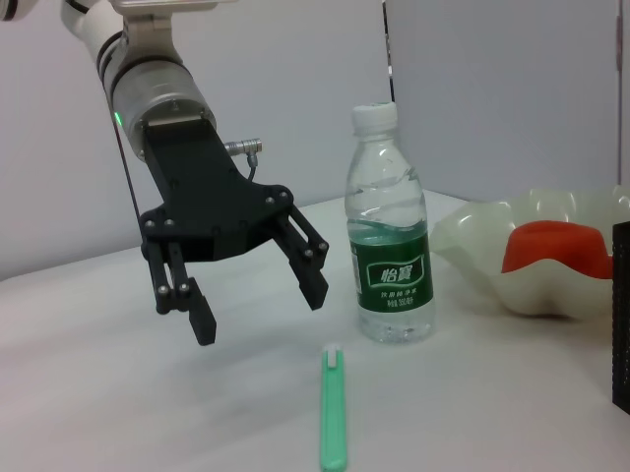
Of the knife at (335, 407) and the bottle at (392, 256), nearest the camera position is the knife.
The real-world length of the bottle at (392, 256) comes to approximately 7.0 in.
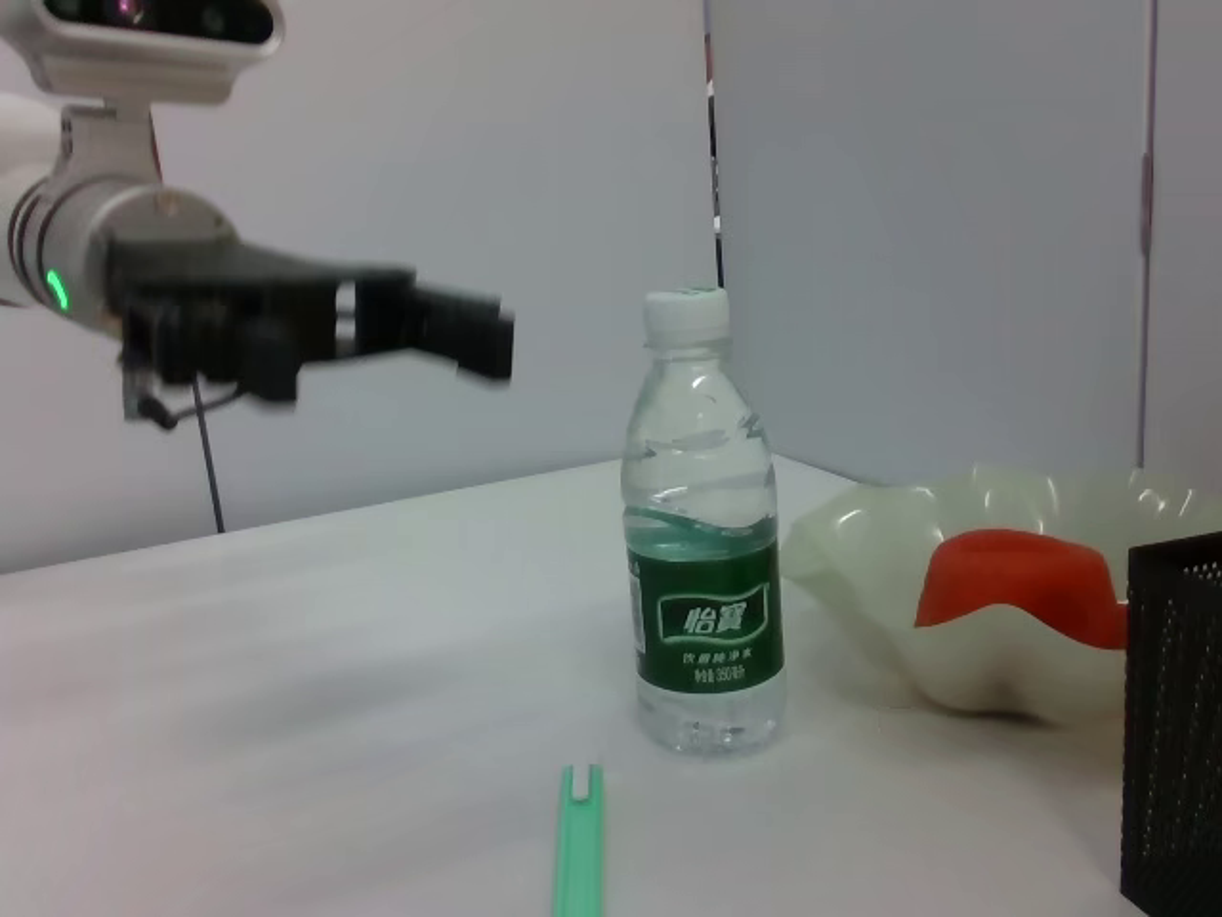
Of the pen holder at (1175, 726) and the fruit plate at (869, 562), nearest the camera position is the pen holder.
